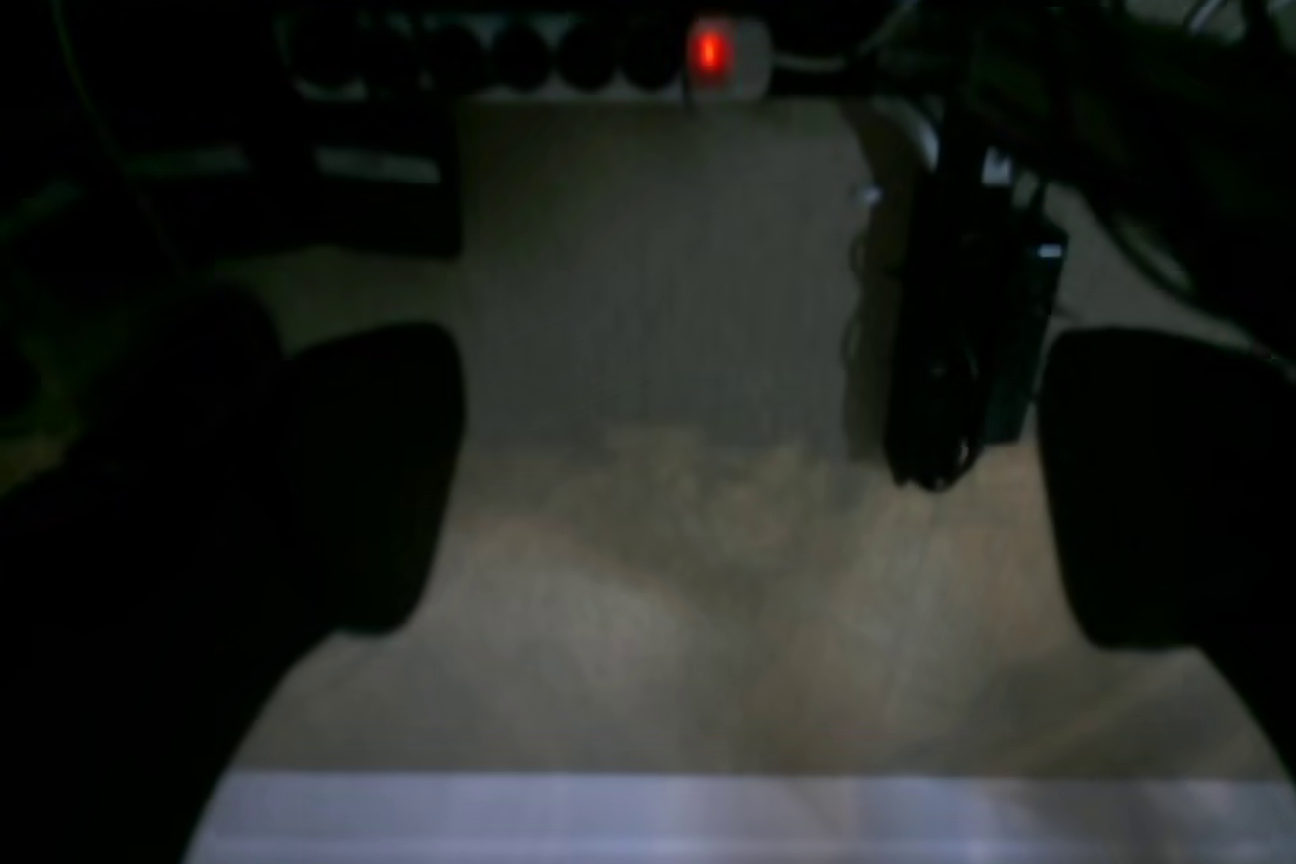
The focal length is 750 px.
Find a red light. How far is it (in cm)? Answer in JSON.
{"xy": [710, 52], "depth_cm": 45.7}
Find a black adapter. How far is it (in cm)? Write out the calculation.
Position in the image: (963, 333)
Edges: (896, 327), (993, 338)
Size in pixels = √((993 - 896)² + (338 - 327)²) = 98 px
Actual size ≈ 7.9 cm
Depth = focal length × actual size / size in pixels = 750 × 7.9 / 98 = 60.5 cm
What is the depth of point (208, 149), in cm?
55.3
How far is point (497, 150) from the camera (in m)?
0.585
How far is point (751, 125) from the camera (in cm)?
57.5
